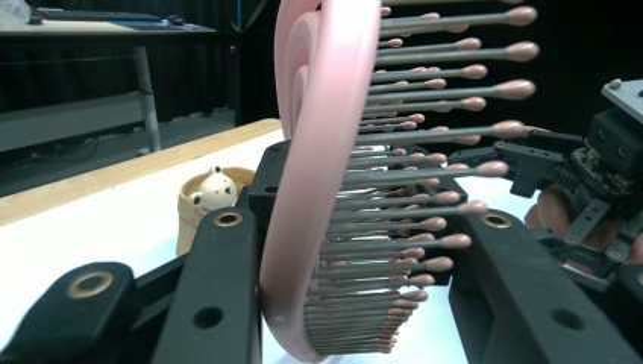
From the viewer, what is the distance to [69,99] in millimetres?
1535

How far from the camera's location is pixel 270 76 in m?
1.50

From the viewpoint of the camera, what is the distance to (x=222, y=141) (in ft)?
1.98

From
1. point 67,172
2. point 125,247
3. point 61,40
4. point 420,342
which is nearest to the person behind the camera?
point 420,342

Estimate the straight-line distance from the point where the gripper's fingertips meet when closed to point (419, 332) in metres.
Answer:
0.20

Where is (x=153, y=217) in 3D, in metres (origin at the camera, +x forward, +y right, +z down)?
(0.358, -0.183, 0.038)

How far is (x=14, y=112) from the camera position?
4.353 feet

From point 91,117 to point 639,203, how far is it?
6.156ft

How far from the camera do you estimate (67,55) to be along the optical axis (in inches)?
57.38

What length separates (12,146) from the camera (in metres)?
1.35

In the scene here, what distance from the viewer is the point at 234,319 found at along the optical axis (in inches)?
1.93

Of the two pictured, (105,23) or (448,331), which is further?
(105,23)

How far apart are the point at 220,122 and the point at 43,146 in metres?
1.04

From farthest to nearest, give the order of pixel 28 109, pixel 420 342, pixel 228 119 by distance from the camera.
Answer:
pixel 228 119
pixel 28 109
pixel 420 342

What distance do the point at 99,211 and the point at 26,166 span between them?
184.3cm

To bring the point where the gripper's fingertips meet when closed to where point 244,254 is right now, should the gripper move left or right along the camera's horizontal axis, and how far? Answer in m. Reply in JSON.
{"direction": "left", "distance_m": 0.025}

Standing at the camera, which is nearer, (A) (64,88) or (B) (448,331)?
(B) (448,331)

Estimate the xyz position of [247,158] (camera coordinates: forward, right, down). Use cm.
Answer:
(51.1, -11.4, -3.7)

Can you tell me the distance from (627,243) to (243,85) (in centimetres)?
155.0

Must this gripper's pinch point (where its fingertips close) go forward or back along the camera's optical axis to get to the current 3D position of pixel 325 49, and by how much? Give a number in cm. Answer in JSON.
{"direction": "back", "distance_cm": 5.7}

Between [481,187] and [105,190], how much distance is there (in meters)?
0.51

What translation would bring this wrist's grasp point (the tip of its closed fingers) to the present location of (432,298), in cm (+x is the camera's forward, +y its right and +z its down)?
(18.3, 9.0, 10.2)

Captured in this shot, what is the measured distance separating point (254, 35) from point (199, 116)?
4.175ft

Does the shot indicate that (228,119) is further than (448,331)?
Yes

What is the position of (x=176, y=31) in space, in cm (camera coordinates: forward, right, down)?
(121.0, -53.6, -56.0)

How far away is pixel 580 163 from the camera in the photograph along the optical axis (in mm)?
239

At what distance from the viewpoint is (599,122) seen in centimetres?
22.9
